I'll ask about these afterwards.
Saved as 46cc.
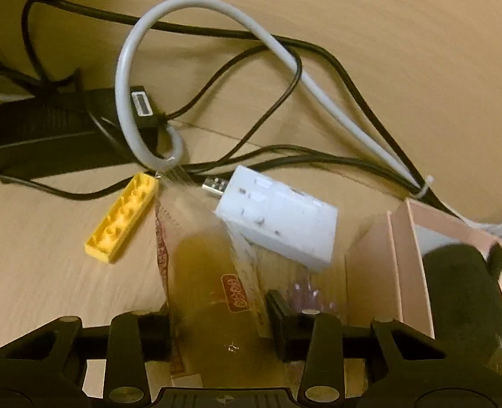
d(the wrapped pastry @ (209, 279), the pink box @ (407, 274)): 0.100 m
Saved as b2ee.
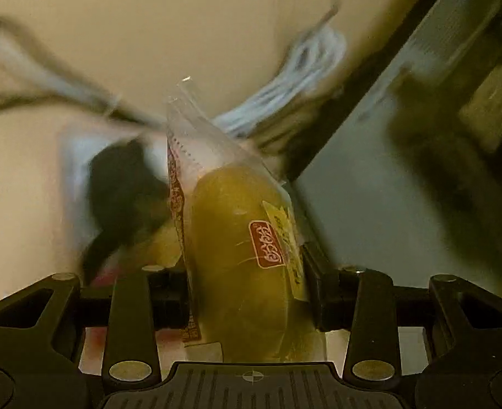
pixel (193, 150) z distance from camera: 0.139 m
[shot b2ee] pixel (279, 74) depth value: 0.454 m
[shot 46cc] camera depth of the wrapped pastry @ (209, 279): 0.122 m
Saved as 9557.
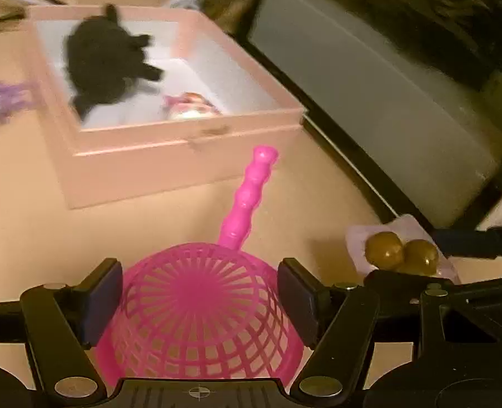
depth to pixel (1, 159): 0.270 m
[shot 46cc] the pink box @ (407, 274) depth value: 0.153 m
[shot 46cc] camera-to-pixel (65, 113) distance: 0.186 m
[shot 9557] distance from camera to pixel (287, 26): 0.437 m
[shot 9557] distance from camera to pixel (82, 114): 0.319 m
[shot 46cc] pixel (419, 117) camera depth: 0.226 m
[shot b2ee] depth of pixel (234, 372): 0.067 m
